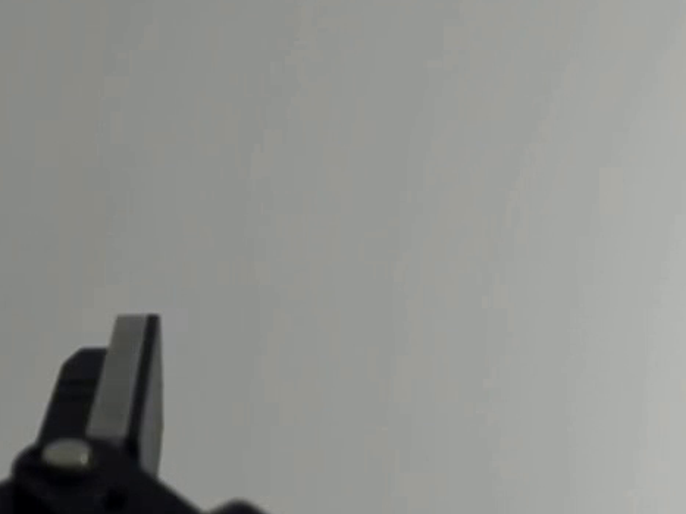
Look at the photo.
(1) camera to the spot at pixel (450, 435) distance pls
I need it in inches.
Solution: Its depth is about 13.4 in.
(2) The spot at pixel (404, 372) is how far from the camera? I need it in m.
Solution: I'd say 0.334 m.
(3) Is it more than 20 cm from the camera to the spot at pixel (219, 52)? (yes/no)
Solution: yes
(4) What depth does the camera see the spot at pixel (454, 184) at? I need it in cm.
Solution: It's about 34.1 cm away.
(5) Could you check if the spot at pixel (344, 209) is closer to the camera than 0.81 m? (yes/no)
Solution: yes
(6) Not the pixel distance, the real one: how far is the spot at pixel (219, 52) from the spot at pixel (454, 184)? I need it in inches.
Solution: Approximately 3.6 in.
